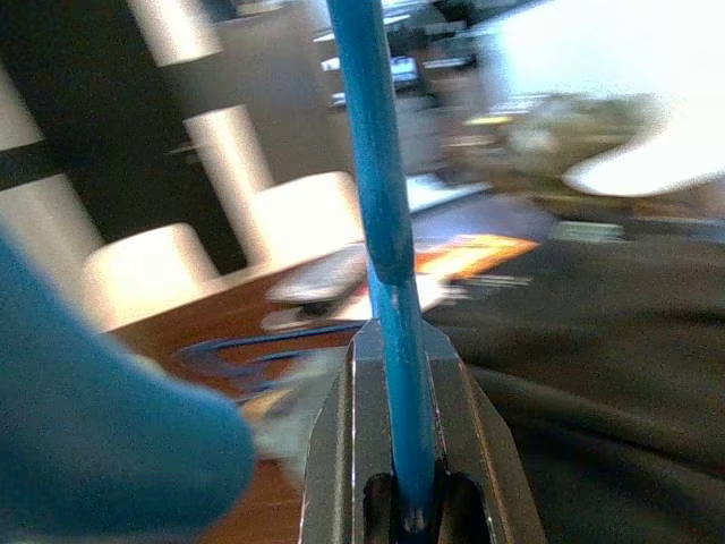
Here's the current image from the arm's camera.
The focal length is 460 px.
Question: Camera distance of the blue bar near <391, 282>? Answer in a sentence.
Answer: Measured from the camera, the blue bar near <391, 282> is 66mm away.

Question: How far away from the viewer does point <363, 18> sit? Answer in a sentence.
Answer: The scene depth at point <363, 18> is 60mm.

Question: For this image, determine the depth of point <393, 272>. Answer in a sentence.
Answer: The distance from the camera to point <393, 272> is 65mm.

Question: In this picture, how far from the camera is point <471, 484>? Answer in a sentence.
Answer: Looking through the camera, point <471, 484> is about 65mm away.

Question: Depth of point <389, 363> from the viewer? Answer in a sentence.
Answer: Seen from the camera, point <389, 363> lies at a depth of 68mm.

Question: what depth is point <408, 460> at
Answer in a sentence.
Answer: The distance from the camera to point <408, 460> is 66mm.

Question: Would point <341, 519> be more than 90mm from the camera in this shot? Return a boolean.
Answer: false

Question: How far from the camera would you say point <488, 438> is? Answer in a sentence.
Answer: In this image, the depth of point <488, 438> is roughly 73mm.

